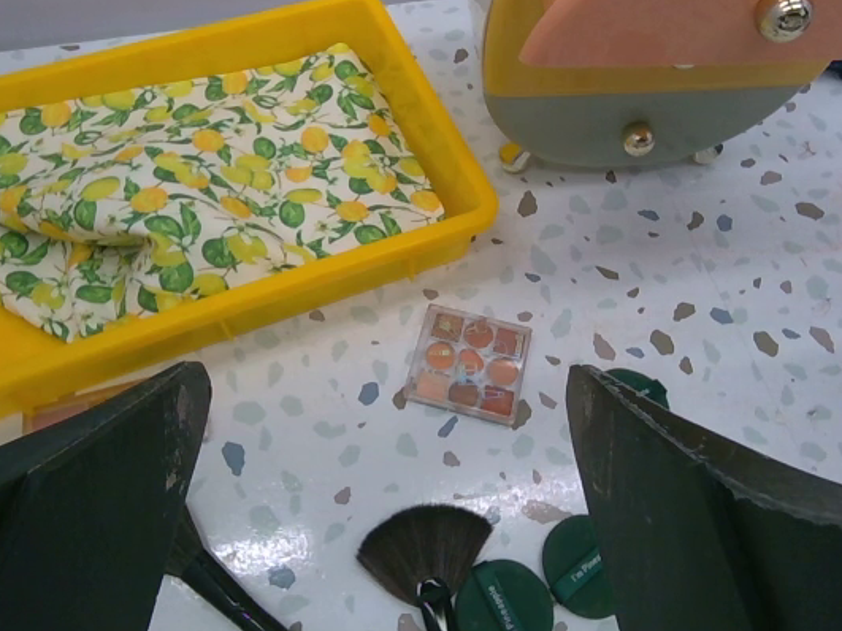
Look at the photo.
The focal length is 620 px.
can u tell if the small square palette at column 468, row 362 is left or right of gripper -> Right
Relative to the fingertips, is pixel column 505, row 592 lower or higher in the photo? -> Lower
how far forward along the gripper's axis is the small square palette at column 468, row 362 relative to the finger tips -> Approximately 140 millimetres
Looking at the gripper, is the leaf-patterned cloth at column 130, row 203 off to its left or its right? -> Left
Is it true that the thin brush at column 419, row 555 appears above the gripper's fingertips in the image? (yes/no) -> No
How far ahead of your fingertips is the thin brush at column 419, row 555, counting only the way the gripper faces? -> Approximately 28 millimetres
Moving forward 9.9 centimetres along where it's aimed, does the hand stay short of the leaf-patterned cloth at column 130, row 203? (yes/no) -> Yes
